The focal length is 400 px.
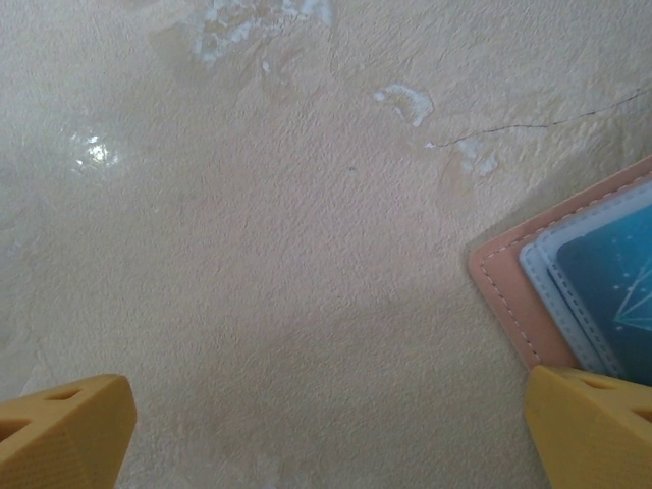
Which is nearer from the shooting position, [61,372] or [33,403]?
[33,403]

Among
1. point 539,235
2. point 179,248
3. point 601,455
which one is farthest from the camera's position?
point 179,248

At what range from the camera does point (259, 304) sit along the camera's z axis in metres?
0.11

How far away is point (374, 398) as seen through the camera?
10.1 centimetres

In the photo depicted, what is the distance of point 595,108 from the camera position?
95 millimetres

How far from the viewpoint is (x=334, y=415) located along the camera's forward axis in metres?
0.10

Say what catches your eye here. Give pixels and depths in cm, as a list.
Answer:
- salmon folding card holder (506, 294): 9.5 cm

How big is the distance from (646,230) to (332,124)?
0.07 meters

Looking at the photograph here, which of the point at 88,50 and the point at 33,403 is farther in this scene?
the point at 88,50

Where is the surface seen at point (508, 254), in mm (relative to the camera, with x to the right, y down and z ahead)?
(45, 3, 96)

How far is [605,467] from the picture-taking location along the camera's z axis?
0.226ft

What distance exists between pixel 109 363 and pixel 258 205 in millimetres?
64

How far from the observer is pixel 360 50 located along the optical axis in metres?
0.11

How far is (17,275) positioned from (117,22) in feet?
0.28

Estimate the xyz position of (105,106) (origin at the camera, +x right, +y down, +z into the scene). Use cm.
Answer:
(-6.6, -4.1, 12.1)

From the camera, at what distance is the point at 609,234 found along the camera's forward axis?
0.08 metres

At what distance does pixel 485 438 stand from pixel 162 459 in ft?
0.28

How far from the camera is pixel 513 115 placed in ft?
0.32
